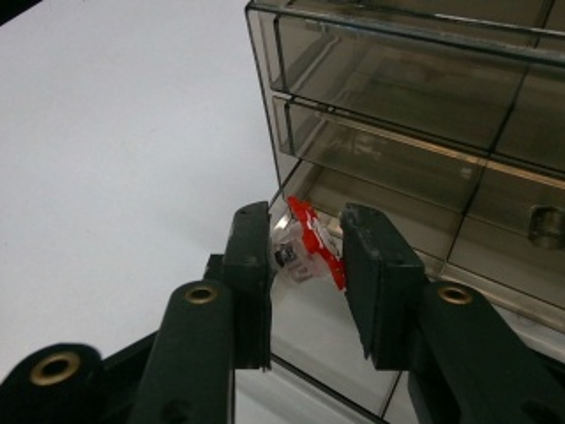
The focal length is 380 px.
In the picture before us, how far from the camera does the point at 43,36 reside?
0.34 meters

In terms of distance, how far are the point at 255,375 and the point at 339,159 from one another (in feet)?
0.31

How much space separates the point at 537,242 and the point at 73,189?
0.23m

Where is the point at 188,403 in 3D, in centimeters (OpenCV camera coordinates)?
(-1.1, 2.3, 4.6)

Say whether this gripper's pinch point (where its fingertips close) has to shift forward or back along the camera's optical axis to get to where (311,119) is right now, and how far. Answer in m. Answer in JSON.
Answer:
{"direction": "forward", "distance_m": 0.033}

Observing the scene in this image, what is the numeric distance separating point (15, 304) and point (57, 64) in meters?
0.21

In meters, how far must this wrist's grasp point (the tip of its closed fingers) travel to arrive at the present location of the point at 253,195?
0.10

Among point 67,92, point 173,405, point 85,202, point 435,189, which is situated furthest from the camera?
point 67,92

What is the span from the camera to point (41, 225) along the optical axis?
0.21 metres

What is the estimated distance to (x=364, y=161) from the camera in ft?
0.48

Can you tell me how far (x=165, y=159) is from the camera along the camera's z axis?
0.23m

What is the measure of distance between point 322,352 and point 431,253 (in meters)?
0.07

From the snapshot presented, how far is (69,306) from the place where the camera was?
7.21 inches

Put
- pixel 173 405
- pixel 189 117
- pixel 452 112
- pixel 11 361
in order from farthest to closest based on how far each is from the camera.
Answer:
1. pixel 189 117
2. pixel 11 361
3. pixel 452 112
4. pixel 173 405

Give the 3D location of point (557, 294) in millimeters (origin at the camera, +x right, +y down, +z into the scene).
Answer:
(112, 33, 157)

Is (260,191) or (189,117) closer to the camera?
(260,191)

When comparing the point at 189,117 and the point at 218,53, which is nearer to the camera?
the point at 189,117

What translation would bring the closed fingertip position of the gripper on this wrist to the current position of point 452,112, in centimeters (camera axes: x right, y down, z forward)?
(4.3, -3.8, 0.0)

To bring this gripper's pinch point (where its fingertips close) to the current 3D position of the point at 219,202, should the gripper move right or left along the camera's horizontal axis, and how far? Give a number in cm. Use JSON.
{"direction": "left", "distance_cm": 4.1}

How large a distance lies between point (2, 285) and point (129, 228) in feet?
0.23

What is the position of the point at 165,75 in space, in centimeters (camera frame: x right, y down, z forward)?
(-8.8, -10.2, 28.4)

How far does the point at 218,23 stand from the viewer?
317 millimetres

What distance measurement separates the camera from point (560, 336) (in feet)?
0.49

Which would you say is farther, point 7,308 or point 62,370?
point 7,308

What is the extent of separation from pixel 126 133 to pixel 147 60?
0.268 ft

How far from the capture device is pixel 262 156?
226 millimetres

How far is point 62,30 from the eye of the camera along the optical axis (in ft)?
1.13
